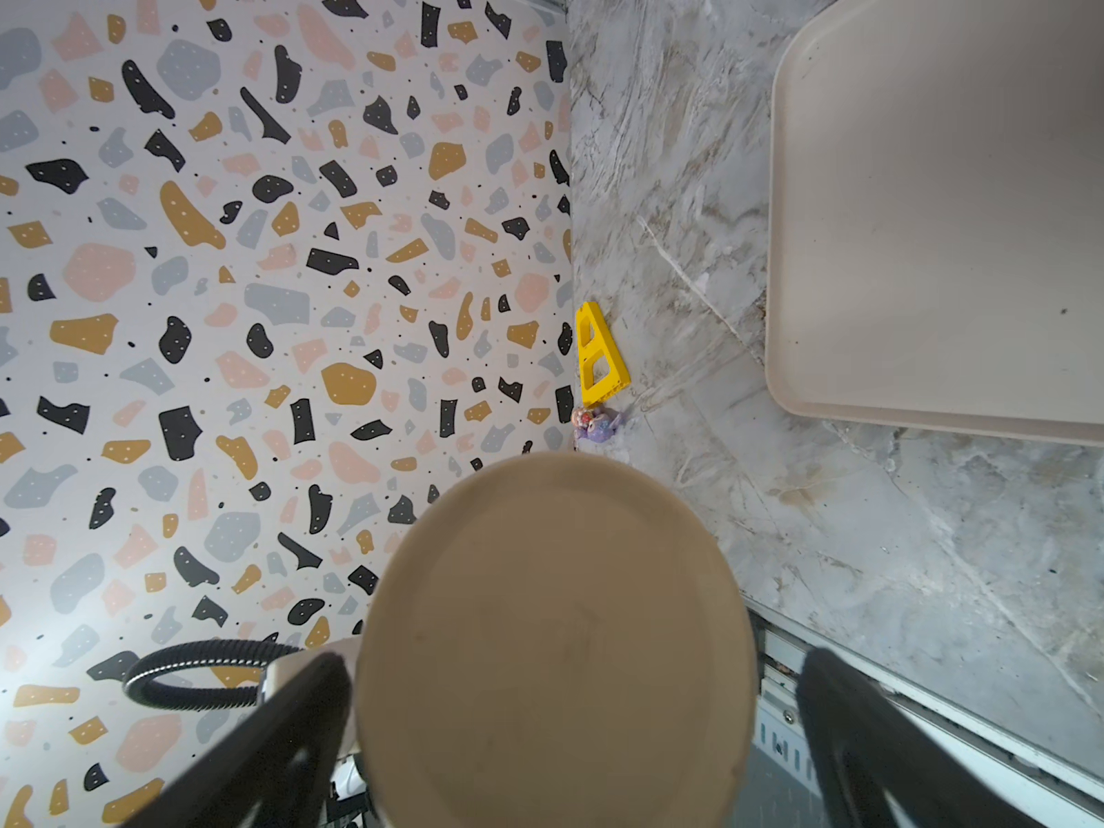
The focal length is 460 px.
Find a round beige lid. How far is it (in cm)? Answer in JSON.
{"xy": [568, 722], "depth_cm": 8.8}
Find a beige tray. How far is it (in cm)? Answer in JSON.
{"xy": [973, 168], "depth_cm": 26.7}
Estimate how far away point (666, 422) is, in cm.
51.7
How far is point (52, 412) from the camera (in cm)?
48.7
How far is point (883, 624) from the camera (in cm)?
32.9
